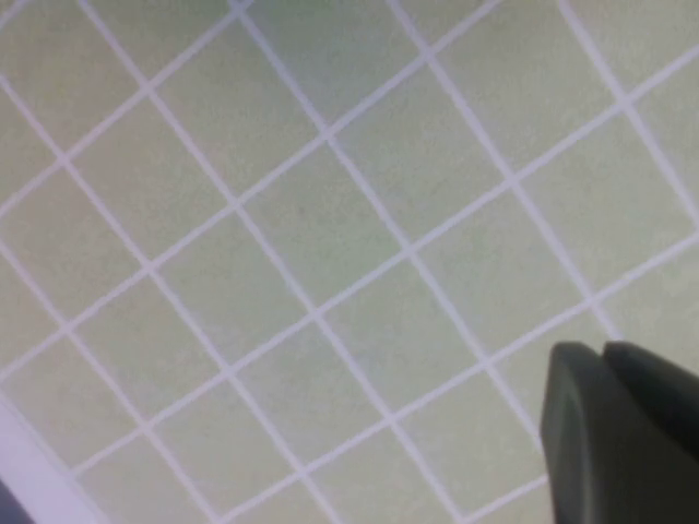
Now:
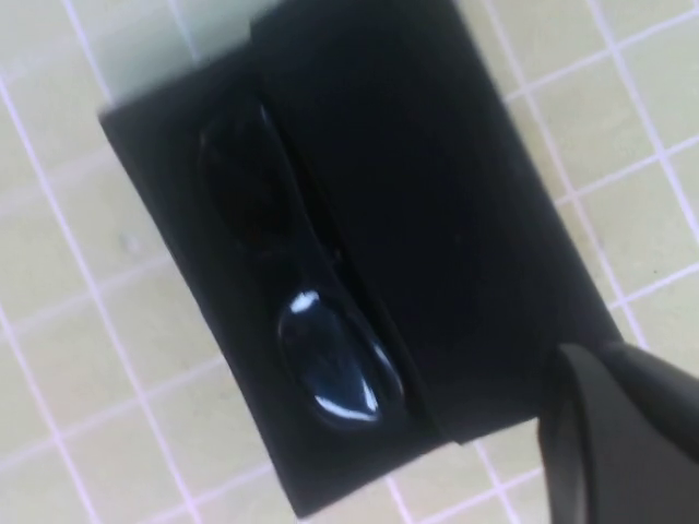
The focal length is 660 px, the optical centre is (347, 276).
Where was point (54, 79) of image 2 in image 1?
out of view
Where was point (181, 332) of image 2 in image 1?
out of view
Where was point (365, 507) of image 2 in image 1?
out of view
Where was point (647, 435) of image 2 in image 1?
on the gripper
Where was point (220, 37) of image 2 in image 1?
out of view
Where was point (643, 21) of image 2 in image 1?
out of view
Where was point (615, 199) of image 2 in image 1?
out of view
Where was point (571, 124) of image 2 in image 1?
out of view
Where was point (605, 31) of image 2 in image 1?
out of view
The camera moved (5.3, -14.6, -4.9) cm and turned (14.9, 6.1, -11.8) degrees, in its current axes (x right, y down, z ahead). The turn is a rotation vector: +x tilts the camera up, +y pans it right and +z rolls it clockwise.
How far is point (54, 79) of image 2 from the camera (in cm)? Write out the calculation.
Match in image 1: out of view, so can't triangulate
Depth: about 28.2 cm
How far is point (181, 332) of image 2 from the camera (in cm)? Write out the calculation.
Match in image 1: out of view, so can't triangulate
Depth: about 27.9 cm
